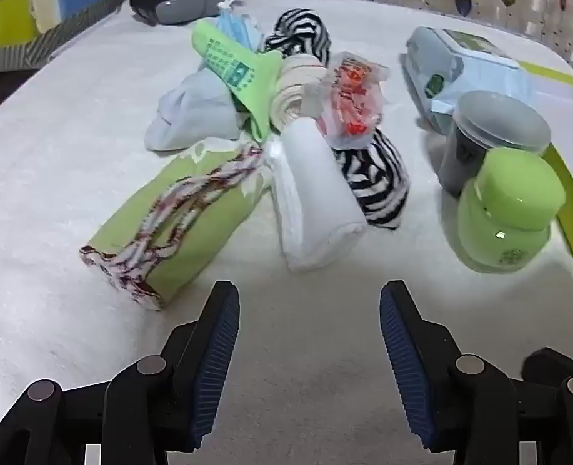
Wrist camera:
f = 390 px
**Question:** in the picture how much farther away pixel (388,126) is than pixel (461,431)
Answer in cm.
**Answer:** 23.8 centimetres

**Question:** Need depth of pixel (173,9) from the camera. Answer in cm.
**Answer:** 43.3 centimetres

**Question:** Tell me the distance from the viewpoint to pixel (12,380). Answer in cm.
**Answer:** 15.0 centimetres

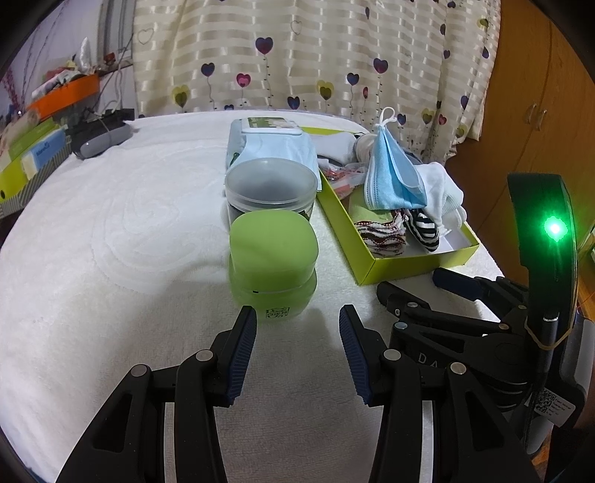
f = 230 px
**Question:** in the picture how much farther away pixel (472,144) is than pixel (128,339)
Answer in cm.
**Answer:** 59.4 centimetres

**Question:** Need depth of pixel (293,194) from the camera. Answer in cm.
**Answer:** 15.6 centimetres

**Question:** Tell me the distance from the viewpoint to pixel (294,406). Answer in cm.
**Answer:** 11.4 centimetres

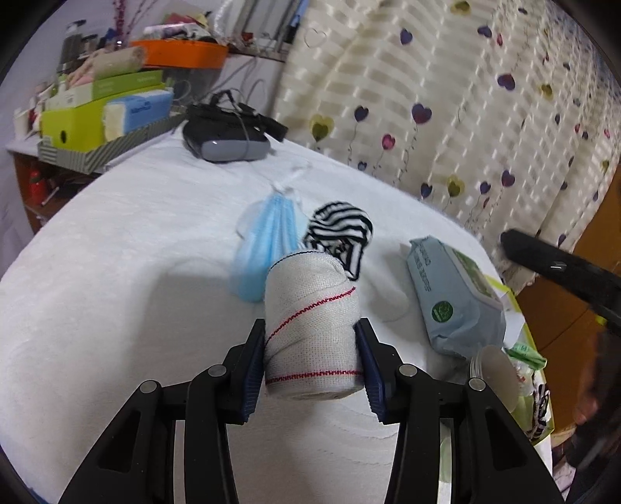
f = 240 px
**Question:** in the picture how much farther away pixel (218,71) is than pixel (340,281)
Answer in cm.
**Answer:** 40.6 centimetres

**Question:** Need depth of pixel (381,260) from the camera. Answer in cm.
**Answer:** 29.0 centimetres

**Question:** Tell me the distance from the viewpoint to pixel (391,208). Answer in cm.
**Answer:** 41.9 centimetres

